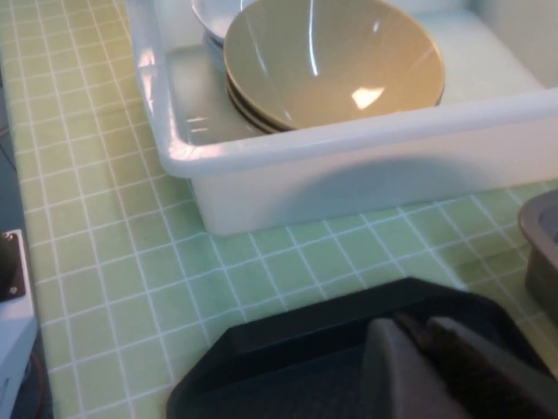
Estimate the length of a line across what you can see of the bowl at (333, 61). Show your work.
Real size ≈ 22.3 cm
Edge pixels: (225, 64), (443, 64)
Apparent size = 443 - 225 = 218 px
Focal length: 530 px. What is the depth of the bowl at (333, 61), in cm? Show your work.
Depth = focal length × real size / apparent size = 530 × 22.3 / 218 = 54.2 cm
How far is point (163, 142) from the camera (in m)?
0.43
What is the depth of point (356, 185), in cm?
50.0
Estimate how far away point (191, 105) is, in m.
0.67
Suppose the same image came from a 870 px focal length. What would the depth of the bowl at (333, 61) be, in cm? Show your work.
Depth = focal length × real size / apparent size = 870 × 22.3 / 218 = 89.0 cm
